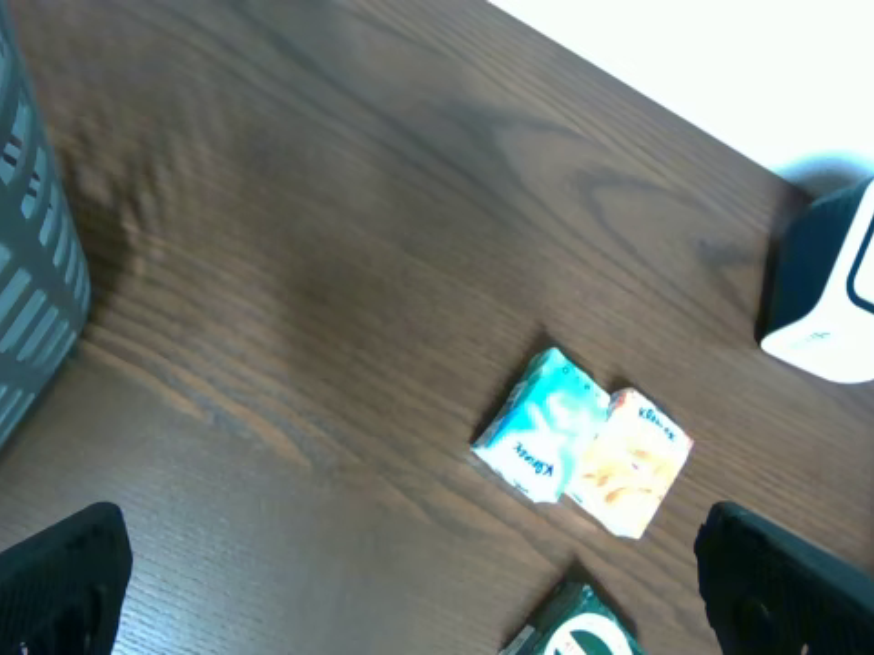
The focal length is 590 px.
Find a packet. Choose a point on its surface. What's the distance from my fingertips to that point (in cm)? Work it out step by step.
Where the fingertips would meet: at (402, 538), depth ≈ 9.5 cm
Packet: at (543, 428), depth ≈ 33.1 cm
Forward = object depth − fingertip depth = 33.1 − 9.5 = 23.6 cm
Right of the fingertips ≈ 7.6 cm
Down from the fingertips ≈ 2.2 cm
Straight-line distance = √(forward² + right² + down²) = √(23.6² + 7.6² + 2.2²) = 24.9 cm
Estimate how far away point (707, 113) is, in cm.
44.7
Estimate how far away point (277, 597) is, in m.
0.306
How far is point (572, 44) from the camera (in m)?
0.441
